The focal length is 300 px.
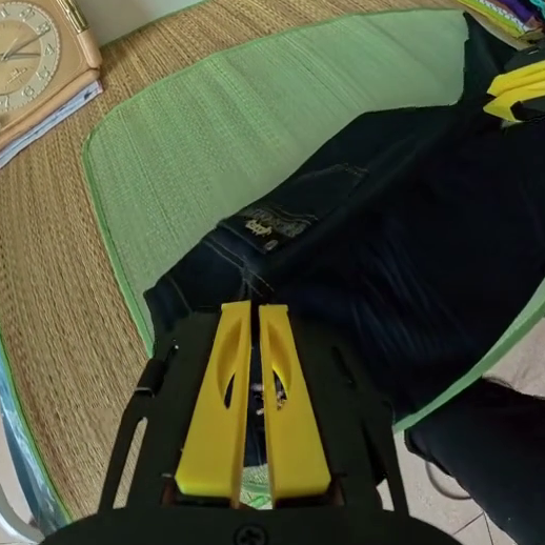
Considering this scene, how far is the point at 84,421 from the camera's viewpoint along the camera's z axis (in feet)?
1.268

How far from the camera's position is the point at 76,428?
1.255 ft

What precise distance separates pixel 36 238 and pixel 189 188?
333 millimetres

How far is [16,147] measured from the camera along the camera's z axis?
53.2 cm

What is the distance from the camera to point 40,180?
0.512 meters

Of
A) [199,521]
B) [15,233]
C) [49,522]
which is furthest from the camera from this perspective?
[15,233]

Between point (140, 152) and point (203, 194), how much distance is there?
171 millimetres

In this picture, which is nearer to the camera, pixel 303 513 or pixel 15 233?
pixel 303 513

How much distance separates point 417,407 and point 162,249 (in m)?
0.459

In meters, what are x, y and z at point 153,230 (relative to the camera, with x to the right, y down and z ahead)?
(-0.199, -0.074, 0.474)

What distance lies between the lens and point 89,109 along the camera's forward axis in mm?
555

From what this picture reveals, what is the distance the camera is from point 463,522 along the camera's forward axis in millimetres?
826

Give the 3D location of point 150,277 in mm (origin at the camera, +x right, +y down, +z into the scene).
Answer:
(-195, 4, 453)

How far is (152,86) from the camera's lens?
0.558 m

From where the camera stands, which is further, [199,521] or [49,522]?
[49,522]

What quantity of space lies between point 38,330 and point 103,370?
16.6 centimetres

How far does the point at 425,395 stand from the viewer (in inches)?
14.41

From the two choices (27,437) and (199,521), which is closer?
(199,521)

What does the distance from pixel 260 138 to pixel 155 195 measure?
21.2 centimetres

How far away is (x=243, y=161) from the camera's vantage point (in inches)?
19.83

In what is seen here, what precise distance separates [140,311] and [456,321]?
0.479 metres

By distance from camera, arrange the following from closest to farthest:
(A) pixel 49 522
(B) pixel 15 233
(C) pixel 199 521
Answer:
(C) pixel 199 521
(A) pixel 49 522
(B) pixel 15 233

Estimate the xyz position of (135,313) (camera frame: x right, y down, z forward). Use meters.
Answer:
(-0.217, 0.060, 0.434)
